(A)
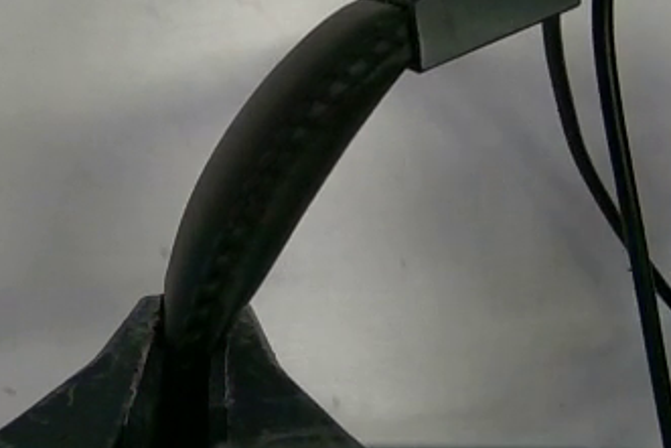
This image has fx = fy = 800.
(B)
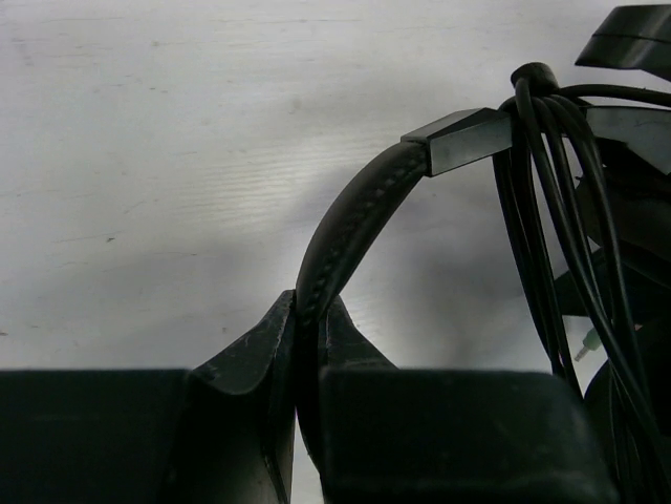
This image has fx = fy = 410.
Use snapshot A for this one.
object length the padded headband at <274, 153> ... 5.6 centimeters
